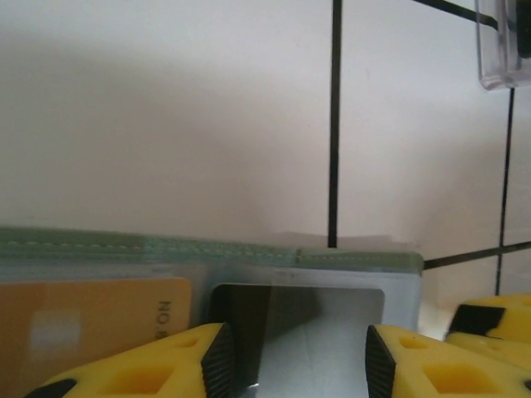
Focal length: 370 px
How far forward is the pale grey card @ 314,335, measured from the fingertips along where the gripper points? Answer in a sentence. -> The approach depth from the fingertips to the pale grey card @ 314,335 is about 0.01 m.
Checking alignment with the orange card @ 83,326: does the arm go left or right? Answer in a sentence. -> Relative to my fingers, the orange card @ 83,326 is on my left.
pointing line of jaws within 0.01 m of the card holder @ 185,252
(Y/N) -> N
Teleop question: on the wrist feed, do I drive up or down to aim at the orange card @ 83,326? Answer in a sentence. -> Aiming the end effector at the orange card @ 83,326 requires, in the camera image, a move up.
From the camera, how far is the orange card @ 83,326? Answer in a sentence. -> The range from the camera to the orange card @ 83,326 is 0.08 m.
